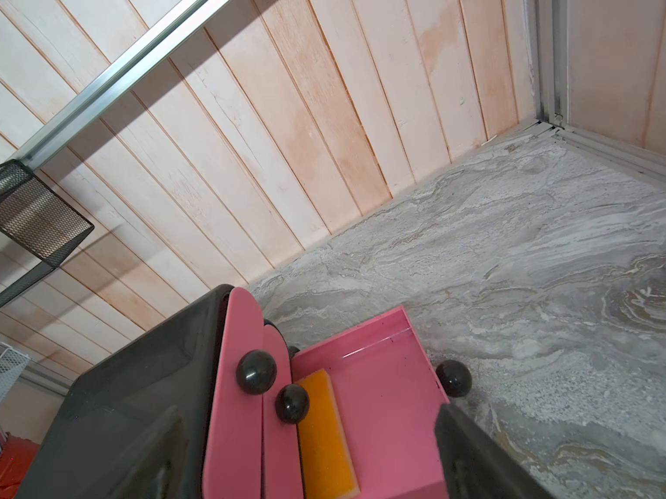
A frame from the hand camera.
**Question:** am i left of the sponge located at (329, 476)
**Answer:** yes

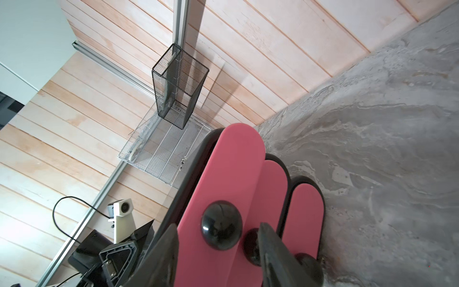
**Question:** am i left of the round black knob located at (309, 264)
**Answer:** yes

